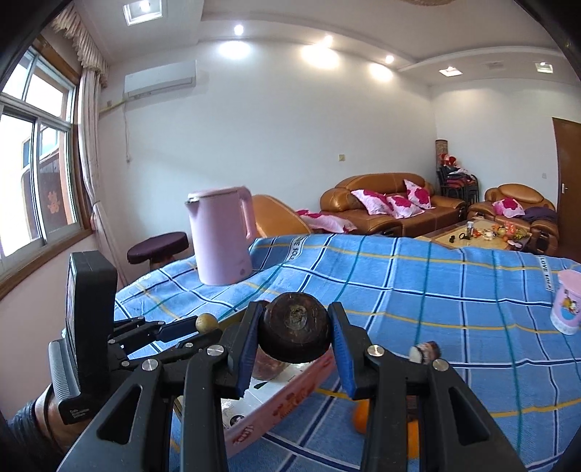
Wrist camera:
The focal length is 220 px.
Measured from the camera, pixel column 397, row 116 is 2.87 m away.
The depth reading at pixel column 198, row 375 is 0.06 m.
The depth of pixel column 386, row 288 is 0.39 m.
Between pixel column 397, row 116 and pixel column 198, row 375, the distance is 3.99 m.
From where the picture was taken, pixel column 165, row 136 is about 1.81 m away.
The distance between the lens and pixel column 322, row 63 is 2.21 m.
